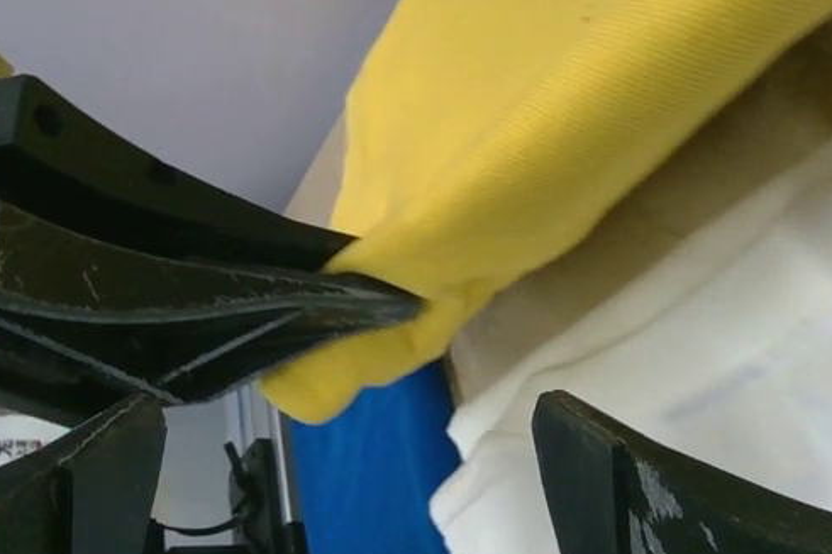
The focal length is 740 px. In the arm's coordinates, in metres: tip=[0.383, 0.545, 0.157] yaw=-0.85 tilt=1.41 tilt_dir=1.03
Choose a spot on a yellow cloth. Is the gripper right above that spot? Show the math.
Yellow cloth: pixel (512, 153)
Going straight down, the gripper lands at: (734, 489)
Gap right in the image ≈ 0.018 m, after correcting for the viewing angle (in raw pixels, the point is left of the landing spot)
Gap up in the image ≈ 0.071 m
Image right, in the arm's axes = (cos(yaw), sin(yaw)) = (cos(-0.85), sin(-0.85)) = (0.660, -0.751)
Image up, in the arm's axes = (-sin(yaw), cos(yaw)) = (0.751, 0.660)
Move = gap right · image right + gap up · image up = 0.018 · (0.660, -0.751) + 0.071 · (0.751, 0.660) = (0.065, 0.033) m
New position = tip + move = (0.383, 0.545) + (0.065, 0.033) = (0.448, 0.578) m
Length of the move = √(0.065² + 0.033²) = 0.073 m
Lined up (within 0.02 m)? 0.073 ≥ 0.02, so no
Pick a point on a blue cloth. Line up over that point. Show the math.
Blue cloth: pixel (378, 458)
Going straight down, the gripper lands at: (734, 489)
Gap right in the image ≈ -0.196 m
Gap up in the image ≈ 0.050 m
Image right, in the arm's axes = (cos(yaw), sin(yaw)) = (cos(-0.85), sin(-0.85)) = (0.660, -0.751)
Image up, in the arm's axes = (-sin(yaw), cos(yaw)) = (0.751, 0.660)
Move = gap right · image right + gap up · image up = -0.196 · (0.660, -0.751) + 0.050 · (0.751, 0.660) = (-0.092, 0.180) m
New position = tip + move = (0.383, 0.545) + (-0.092, 0.180) = (0.291, 0.725) m
Length of the move = √((-0.092)² + 0.180²) = 0.202 m
Lined up already (within 0.02 m)? 0.202 ≥ 0.02, so no
